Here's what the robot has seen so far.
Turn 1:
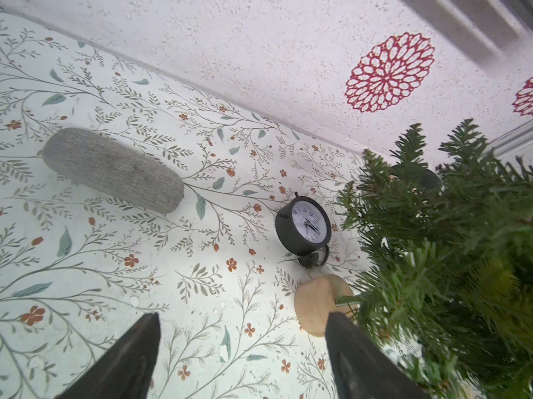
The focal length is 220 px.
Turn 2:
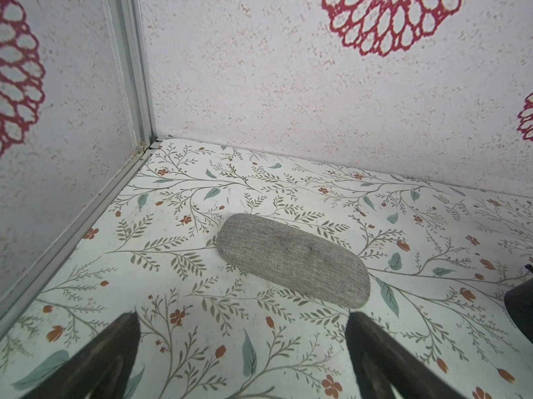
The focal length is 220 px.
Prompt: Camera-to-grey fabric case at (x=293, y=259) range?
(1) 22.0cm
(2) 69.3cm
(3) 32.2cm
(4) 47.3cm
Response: (1)

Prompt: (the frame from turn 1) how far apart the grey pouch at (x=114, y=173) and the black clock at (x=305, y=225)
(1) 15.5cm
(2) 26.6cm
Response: (2)

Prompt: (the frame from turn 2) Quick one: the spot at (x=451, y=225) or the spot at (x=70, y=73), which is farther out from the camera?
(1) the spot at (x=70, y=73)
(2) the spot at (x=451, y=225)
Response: (2)

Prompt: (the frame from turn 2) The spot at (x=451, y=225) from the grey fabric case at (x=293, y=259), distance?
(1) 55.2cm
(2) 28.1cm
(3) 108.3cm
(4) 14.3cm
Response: (2)

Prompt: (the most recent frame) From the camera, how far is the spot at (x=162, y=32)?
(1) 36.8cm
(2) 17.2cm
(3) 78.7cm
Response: (1)

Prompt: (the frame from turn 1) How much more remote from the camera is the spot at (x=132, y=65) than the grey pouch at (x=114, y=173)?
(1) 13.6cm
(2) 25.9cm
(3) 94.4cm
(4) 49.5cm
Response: (1)

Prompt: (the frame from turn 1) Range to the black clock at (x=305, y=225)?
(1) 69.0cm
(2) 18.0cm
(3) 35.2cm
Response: (3)

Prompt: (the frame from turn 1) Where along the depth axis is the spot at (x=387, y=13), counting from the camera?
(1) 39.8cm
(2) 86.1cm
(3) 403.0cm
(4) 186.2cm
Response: (1)

